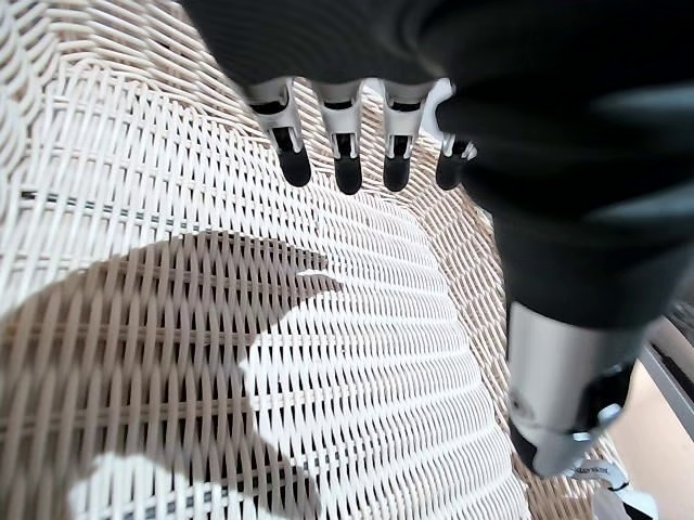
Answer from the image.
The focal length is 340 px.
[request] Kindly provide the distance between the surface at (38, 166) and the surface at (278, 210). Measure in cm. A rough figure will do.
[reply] I get 11 cm.
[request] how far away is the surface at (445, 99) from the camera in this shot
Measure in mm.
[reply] It's 61 mm away.
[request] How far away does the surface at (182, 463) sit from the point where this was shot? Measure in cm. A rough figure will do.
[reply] About 11 cm from the camera.
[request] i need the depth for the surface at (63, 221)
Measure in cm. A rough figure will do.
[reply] That's 13 cm.
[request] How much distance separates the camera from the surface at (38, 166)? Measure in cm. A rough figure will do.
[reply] Maybe 13 cm.
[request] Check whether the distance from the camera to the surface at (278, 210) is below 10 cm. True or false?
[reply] False
